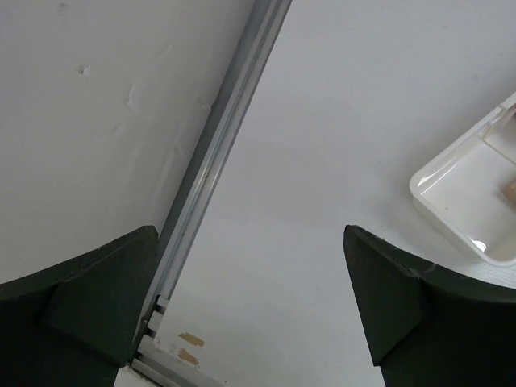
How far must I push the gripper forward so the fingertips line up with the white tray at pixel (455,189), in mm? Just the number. 120
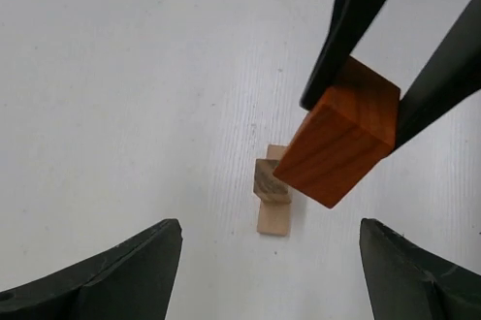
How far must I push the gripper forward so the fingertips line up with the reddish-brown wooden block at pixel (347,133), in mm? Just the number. 19
